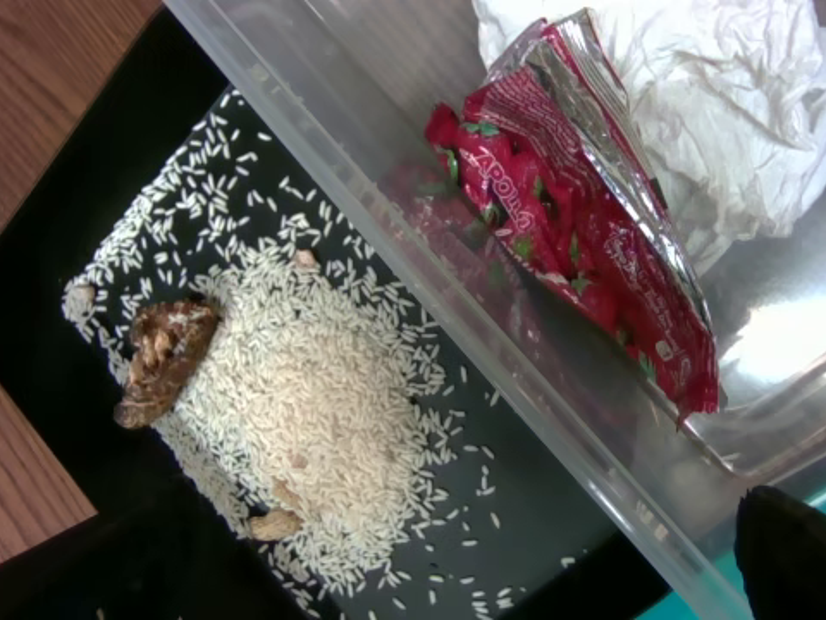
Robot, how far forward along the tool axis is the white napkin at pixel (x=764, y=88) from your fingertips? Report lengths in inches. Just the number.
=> 4.1
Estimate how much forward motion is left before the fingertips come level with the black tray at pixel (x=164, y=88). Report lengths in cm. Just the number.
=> 17.4
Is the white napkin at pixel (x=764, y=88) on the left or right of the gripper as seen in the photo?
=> right
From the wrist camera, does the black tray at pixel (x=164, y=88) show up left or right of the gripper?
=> left
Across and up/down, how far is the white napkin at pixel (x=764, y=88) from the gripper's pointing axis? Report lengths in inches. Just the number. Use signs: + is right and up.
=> 3.4, 2.3
